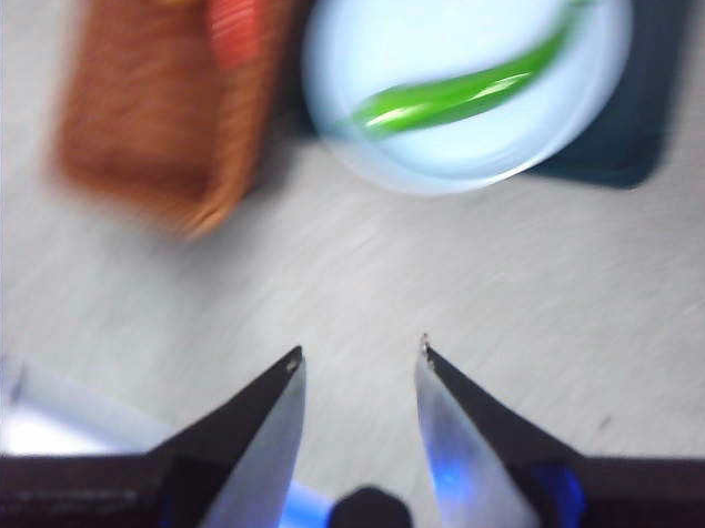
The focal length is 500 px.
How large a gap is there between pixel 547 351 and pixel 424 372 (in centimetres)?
24.0

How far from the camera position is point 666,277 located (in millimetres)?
304

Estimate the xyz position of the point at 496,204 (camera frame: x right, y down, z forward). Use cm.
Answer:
(10.0, -4.1, 34.6)

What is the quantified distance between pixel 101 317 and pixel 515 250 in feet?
1.251

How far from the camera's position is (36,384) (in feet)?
1.675

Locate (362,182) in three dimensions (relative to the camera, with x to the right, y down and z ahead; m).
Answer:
(0.008, -0.063, 0.386)

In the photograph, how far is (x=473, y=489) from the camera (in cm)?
8.9

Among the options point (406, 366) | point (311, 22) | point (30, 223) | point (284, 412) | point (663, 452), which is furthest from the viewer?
point (30, 223)

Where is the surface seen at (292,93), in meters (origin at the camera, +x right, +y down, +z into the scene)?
(-0.049, -0.139, 0.409)

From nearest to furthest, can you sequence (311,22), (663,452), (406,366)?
(663,452)
(406,366)
(311,22)

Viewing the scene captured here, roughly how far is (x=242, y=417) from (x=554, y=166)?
296 millimetres

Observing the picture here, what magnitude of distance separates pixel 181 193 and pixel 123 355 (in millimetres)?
166

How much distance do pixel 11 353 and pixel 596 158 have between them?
0.573 metres

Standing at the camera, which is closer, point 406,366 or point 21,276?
point 406,366

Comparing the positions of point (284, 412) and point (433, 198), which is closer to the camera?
point (284, 412)

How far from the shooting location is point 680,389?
0.298 m

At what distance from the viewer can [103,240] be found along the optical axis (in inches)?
19.12

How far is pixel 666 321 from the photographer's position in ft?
0.993

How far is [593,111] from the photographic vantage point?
0.322 meters

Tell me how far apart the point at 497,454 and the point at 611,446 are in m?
0.282

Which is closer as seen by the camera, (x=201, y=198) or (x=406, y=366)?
(x=406, y=366)

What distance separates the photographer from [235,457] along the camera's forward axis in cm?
7.9

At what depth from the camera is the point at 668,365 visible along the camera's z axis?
0.301m
